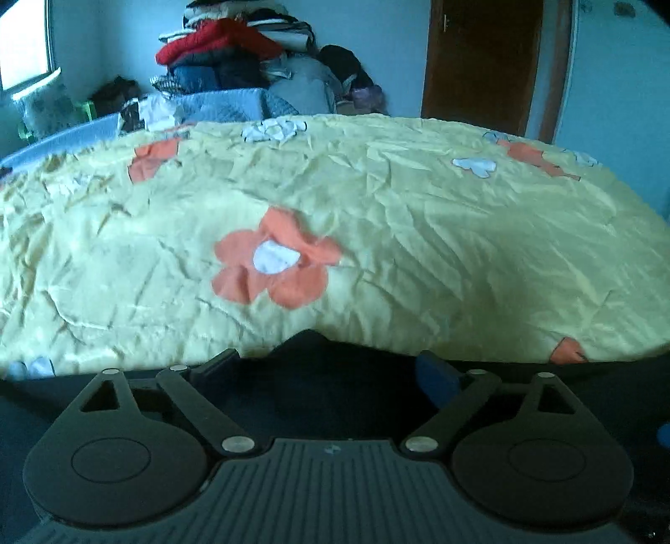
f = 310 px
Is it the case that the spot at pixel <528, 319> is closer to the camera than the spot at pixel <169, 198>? yes
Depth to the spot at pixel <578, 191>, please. 31 centimeters
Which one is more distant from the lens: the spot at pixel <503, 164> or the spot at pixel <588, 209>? the spot at pixel <503, 164>
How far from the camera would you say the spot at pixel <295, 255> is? 22 centimeters
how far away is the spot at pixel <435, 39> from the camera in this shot 162 centimeters
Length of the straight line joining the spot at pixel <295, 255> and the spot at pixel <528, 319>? 17 centimeters
